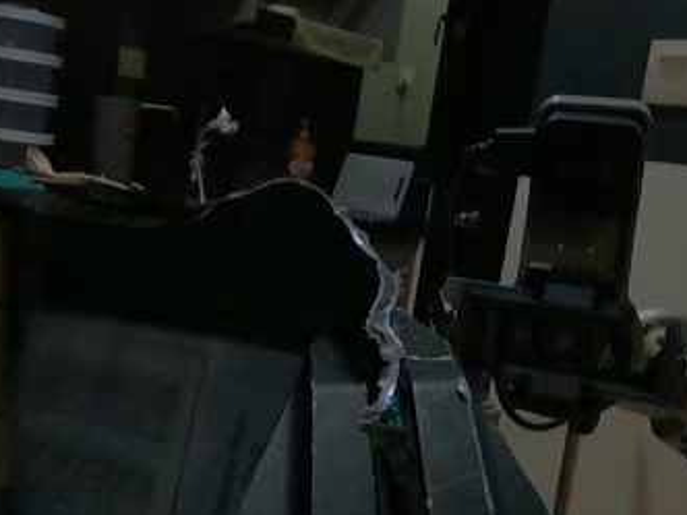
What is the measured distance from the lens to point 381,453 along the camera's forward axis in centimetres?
8.0

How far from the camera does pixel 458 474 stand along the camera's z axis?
0.249 ft

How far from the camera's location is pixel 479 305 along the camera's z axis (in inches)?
13.35

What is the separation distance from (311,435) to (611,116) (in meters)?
0.287

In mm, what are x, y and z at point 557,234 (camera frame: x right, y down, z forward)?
(89, -9, 351)

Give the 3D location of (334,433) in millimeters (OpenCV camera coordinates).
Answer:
(-1, 17, 81)

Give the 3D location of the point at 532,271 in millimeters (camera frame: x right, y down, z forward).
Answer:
(79, 6, 353)

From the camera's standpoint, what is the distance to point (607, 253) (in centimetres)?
34.5

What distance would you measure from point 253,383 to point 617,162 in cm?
23.7

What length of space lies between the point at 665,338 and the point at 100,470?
0.270 meters

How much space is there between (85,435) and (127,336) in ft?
0.075

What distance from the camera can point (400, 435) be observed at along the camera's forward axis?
0.082m

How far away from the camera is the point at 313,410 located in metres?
0.084

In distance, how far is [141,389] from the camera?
16.0cm

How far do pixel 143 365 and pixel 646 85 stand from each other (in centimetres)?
106.6

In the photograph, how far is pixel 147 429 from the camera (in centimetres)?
15.8

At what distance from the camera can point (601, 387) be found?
343 mm
